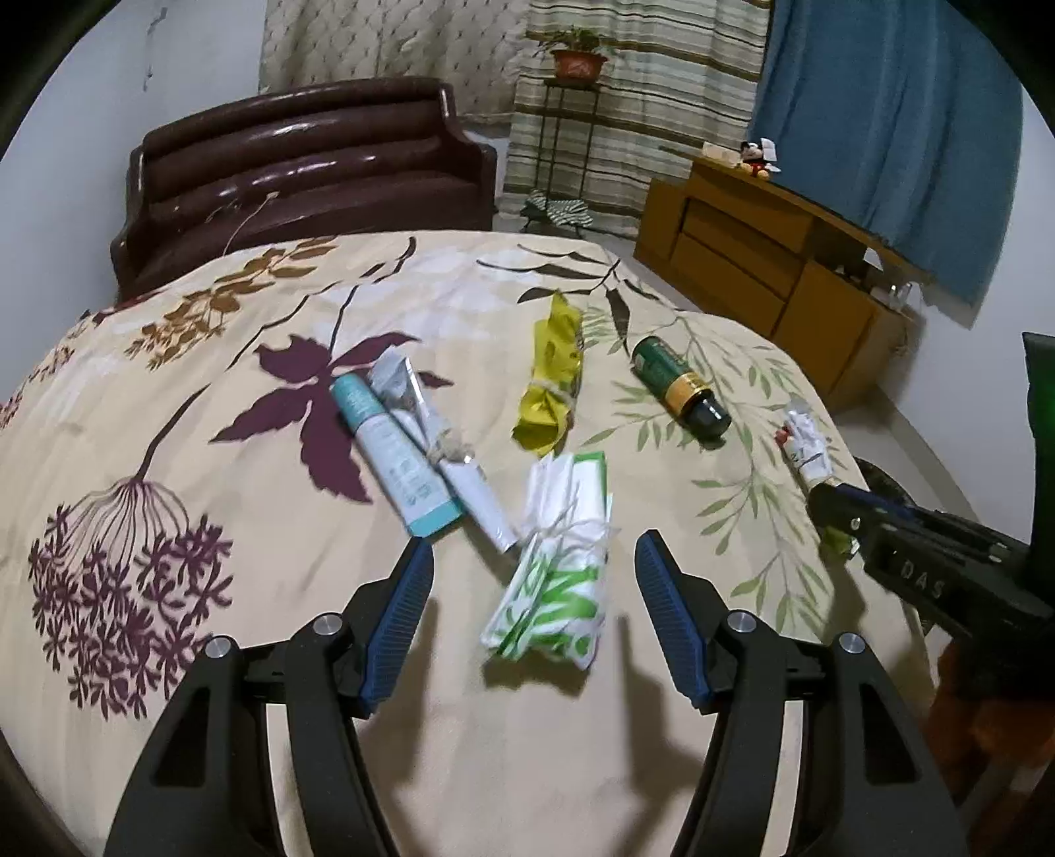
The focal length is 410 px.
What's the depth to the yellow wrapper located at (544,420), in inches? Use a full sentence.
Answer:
From the viewpoint of this photo, the yellow wrapper located at (544,420) is 7.1 in away.
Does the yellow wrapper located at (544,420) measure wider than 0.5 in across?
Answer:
yes
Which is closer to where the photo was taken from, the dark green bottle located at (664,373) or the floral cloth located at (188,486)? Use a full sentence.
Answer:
In the comparison between the dark green bottle located at (664,373) and the floral cloth located at (188,486), the closer to the camera is the floral cloth.
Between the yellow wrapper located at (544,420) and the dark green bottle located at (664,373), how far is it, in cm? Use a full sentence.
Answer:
The dark green bottle located at (664,373) and the yellow wrapper located at (544,420) sit about 8.2 cm from each other.
